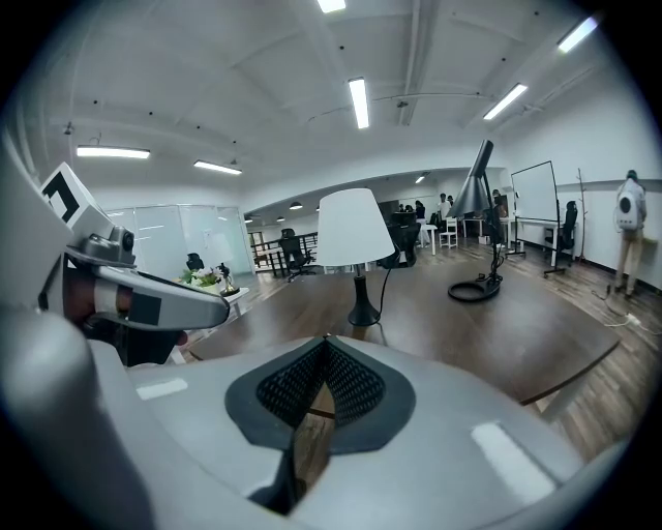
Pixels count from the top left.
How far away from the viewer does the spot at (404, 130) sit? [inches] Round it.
Its depth is about 120 inches.
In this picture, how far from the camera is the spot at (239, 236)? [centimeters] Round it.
Its depth is about 460 centimeters.
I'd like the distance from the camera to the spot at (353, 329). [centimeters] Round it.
It's roughly 41 centimeters from the lens.
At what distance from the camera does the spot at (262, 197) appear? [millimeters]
4442 millimeters from the camera.
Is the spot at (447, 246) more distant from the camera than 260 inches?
no
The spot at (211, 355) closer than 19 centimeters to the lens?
no
